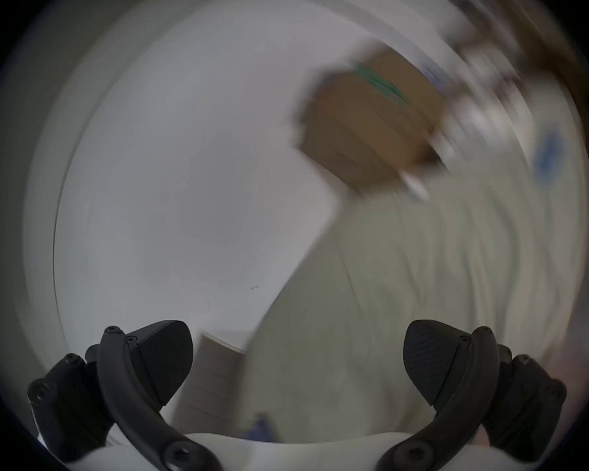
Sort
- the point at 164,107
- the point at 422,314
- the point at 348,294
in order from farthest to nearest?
the point at 164,107 → the point at 348,294 → the point at 422,314

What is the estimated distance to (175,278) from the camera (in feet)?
3.949

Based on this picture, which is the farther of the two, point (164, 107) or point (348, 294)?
point (164, 107)

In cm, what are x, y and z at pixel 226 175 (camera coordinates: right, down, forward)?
(-43.8, -38.5, 112.6)

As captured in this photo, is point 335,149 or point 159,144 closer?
point 335,149

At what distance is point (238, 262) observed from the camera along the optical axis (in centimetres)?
123.1

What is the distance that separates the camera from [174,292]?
122.0cm

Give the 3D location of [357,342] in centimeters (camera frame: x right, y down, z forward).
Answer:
(14.6, 25.1, 38.3)

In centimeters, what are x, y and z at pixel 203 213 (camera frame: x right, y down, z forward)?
(-60.2, -14.6, 115.7)

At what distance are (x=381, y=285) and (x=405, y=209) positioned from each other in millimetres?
207

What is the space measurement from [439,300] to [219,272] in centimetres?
125.5

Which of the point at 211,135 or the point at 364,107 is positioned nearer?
the point at 364,107

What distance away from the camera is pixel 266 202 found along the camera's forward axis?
1184 mm

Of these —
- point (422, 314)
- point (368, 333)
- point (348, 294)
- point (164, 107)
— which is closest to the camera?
point (422, 314)

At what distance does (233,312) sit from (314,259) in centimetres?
81.1

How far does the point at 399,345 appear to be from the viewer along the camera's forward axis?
0.270m

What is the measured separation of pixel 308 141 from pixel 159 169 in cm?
106.8

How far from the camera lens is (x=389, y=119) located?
21.83 inches

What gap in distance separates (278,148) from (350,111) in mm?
646

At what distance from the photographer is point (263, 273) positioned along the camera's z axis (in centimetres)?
125.9

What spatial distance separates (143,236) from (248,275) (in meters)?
0.872

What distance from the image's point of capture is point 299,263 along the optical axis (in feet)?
4.132

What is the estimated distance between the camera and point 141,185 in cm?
107.4
